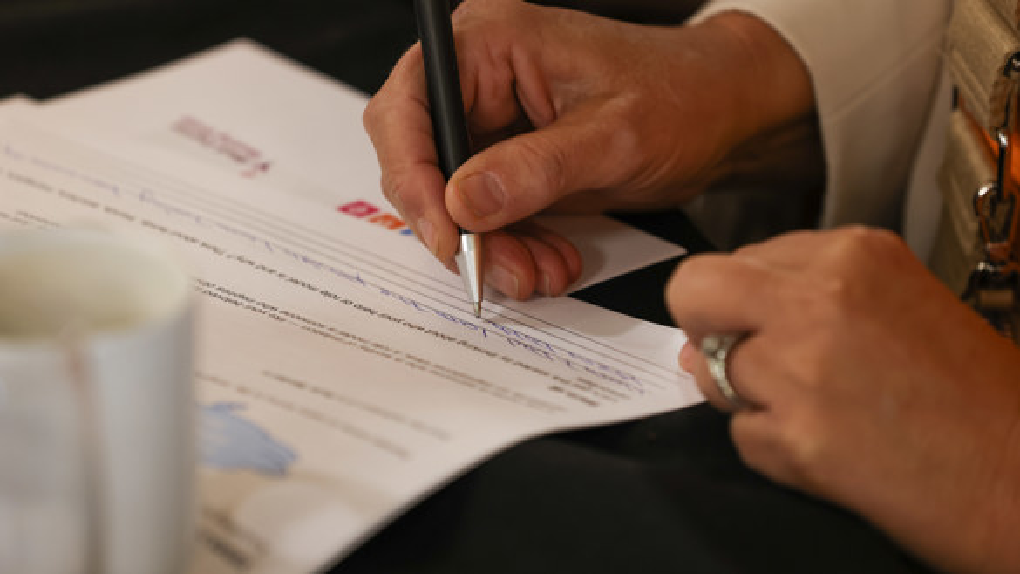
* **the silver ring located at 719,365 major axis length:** 2cm
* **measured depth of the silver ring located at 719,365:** 43cm
